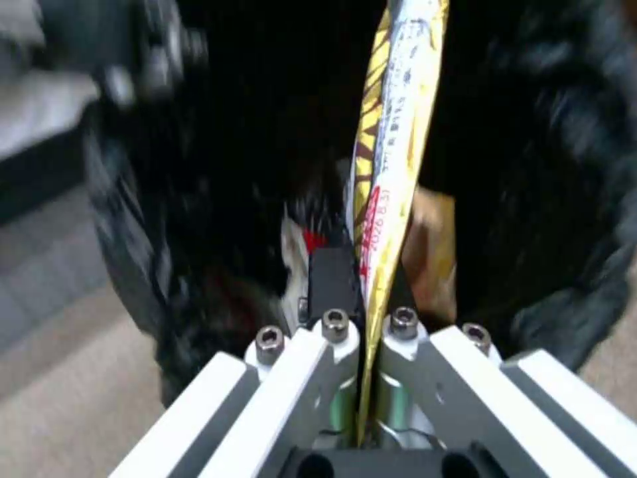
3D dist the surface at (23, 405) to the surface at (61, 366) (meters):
0.063
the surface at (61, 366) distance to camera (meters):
0.580
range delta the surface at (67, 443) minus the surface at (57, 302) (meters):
-0.099
